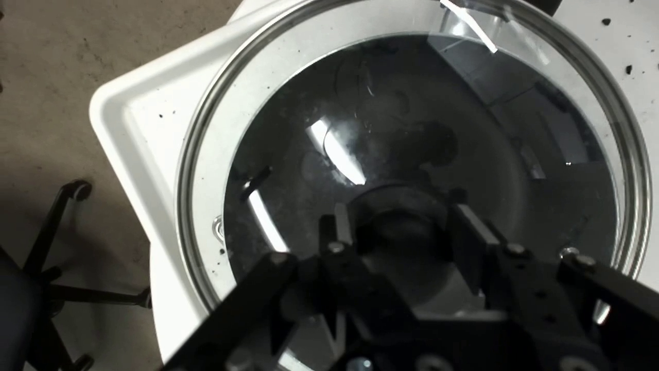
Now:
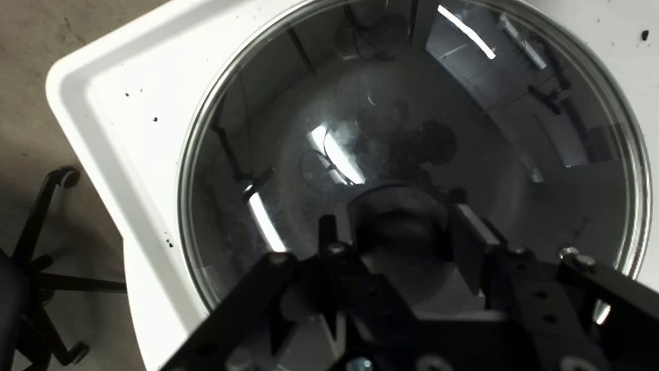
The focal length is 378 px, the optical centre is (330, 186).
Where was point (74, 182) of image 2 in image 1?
[86, 195]
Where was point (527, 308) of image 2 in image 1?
on the gripper
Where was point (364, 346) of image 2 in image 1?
on the gripper
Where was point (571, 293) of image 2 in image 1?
on the gripper
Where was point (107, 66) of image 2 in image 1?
[144, 90]
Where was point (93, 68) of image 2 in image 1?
[132, 93]
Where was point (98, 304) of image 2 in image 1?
[103, 316]
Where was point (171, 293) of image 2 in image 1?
[193, 301]
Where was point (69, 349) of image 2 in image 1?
[74, 361]
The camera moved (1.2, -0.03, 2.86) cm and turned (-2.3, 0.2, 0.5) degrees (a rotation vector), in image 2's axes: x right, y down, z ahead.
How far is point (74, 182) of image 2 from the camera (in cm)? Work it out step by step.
In image 1: (86, 195)
Lens distortion: small
With the camera's turn undone = (86, 195) rotated by (2.3, -0.2, -0.5) degrees = (84, 182)
Shift in x = 84 - 74 = 10 px
Pixels from centre = 84 - 330 = -246 px
Depth = (focal length * move right - pixels from centre * move ahead) / shift = (378 * 1.2 - (-246) * 2.86) / 10 = (453.6 - (-703.56)) / 10 = 1157.16 / 10 = 115.7 cm
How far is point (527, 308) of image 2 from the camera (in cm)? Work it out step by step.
In image 1: it moves with the camera, so can't triangulate
Depth: about 9.2 cm
